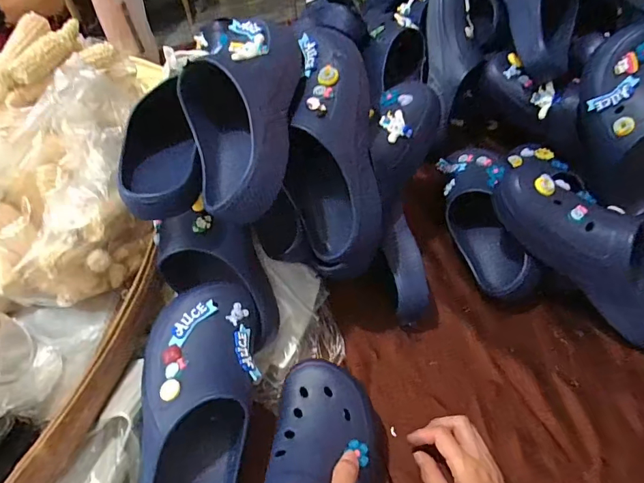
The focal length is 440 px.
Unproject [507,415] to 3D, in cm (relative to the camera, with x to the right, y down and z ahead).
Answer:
(22.0, 20.6, 51.6)

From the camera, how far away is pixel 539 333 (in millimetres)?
586

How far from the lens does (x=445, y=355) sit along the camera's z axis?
0.572m

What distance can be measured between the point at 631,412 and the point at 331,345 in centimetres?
36.3

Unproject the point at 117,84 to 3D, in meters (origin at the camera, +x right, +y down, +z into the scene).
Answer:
(-0.339, -0.260, 0.723)

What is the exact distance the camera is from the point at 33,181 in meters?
0.546

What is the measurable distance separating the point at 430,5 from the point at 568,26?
230mm

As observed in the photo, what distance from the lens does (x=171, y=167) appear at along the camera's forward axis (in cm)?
53.7

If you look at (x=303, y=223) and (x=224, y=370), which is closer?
(x=224, y=370)

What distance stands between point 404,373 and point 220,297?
0.252 m

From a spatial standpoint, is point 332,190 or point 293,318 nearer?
point 332,190

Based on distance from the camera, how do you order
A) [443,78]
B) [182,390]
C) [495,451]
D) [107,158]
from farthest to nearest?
[443,78]
[107,158]
[495,451]
[182,390]

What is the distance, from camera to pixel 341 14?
2.591 feet

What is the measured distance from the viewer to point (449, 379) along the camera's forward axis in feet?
1.810

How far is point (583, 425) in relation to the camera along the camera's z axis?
0.507m

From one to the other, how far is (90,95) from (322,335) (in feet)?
1.568

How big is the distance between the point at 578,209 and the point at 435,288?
21.6 cm

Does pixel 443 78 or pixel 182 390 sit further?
pixel 443 78

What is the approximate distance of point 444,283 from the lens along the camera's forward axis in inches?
25.63

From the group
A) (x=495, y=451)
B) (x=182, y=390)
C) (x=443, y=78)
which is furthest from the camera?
(x=443, y=78)

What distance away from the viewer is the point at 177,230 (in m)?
0.530

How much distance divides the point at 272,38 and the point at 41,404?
0.507 m

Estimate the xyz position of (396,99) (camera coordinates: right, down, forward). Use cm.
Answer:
(10.2, -19.5, 59.8)
